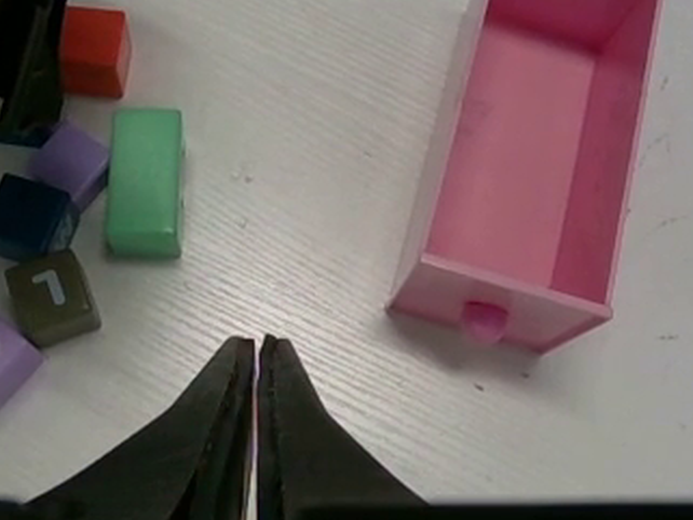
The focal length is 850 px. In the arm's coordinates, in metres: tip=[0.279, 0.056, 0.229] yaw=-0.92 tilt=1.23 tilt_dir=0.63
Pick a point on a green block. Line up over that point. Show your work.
Green block: at (147, 134)
Going straight down, the gripper lands at: (241, 475)
Error right in the image: about -0.045 m
Error up in the image: about 0.139 m
Image right, in the arm's axes = (cos(yaw), sin(yaw)) = (cos(-0.92), sin(-0.92)) = (0.606, -0.796)
Image up, in the arm's axes = (-sin(yaw), cos(yaw)) = (0.796, 0.606)
Move = error right * image right + error up * image up = -0.045 * (0.606, -0.796) + 0.139 * (0.796, 0.606) = (0.083, 0.120) m
Goal = tip + move = (0.279, 0.056) + (0.083, 0.120) = (0.362, 0.176) m
Distance to move = sqrt(0.083^2 + 0.120^2) = 0.146 m
Lined up to begin with (within 0.02 m)? 0.146 >= 0.02, so no
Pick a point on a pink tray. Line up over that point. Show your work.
Pink tray: at (512, 251)
Going straight down, the gripper lands at: (241, 475)
Error right in the image: about 0.122 m
Error up in the image: about 0.102 m
Image right, in the arm's axes = (cos(yaw), sin(yaw)) = (cos(-0.92), sin(-0.92)) = (0.606, -0.796)
Image up, in the arm's axes = (-sin(yaw), cos(yaw)) = (0.796, 0.606)
Move = error right * image right + error up * image up = 0.122 * (0.606, -0.796) + 0.102 * (0.796, 0.606) = (0.155, -0.035) m
Goal = tip + move = (0.279, 0.056) + (0.155, -0.035) = (0.434, 0.021) m
Distance to move = sqrt(0.155^2 + (-0.035)^2) = 0.159 m
Lined up to begin with (within 0.02 m)? 0.159 >= 0.02, so no
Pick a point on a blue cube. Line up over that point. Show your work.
Blue cube: at (31, 219)
Going straight down, the gripper lands at: (241, 475)
Error right in the image: about -0.090 m
Error up in the image: about 0.099 m
Image right, in the arm's axes = (cos(yaw), sin(yaw)) = (cos(-0.92), sin(-0.92)) = (0.606, -0.796)
Image up, in the arm's axes = (-sin(yaw), cos(yaw)) = (0.796, 0.606)
Move = error right * image right + error up * image up = -0.090 * (0.606, -0.796) + 0.099 * (0.796, 0.606) = (0.024, 0.132) m
Goal = tip + move = (0.279, 0.056) + (0.024, 0.132) = (0.303, 0.188) m
Distance to move = sqrt(0.024^2 + 0.132^2) = 0.134 m
Lined up to begin with (within 0.02 m)? 0.134 >= 0.02, so no
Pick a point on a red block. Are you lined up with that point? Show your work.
Red block: at (93, 42)
Going straight down, the gripper lands at: (241, 475)
Error right in the image: about -0.072 m
Error up in the image: about 0.183 m
Image right, in the arm's axes = (cos(yaw), sin(yaw)) = (cos(-0.92), sin(-0.92)) = (0.606, -0.796)
Image up, in the arm's axes = (-sin(yaw), cos(yaw)) = (0.796, 0.606)
Move = error right * image right + error up * image up = -0.072 * (0.606, -0.796) + 0.183 * (0.796, 0.606) = (0.102, 0.168) m
Goal = tip + move = (0.279, 0.056) + (0.102, 0.168) = (0.381, 0.224) m
Distance to move = sqrt(0.102^2 + 0.168^2) = 0.197 m
Lined up (within 0.02 m)? 0.197 >= 0.02, so no
